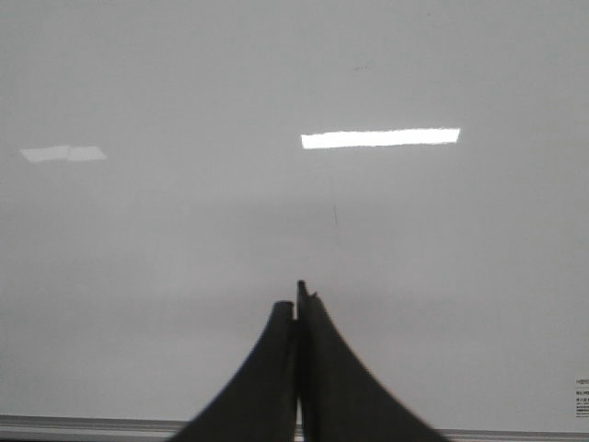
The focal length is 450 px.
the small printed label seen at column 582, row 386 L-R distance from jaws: 19 centimeters right
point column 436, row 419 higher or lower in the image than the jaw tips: lower
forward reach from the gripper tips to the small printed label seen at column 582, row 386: 15 centimeters
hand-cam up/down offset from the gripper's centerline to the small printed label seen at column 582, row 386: 14 centimeters down
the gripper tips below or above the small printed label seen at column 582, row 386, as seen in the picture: above
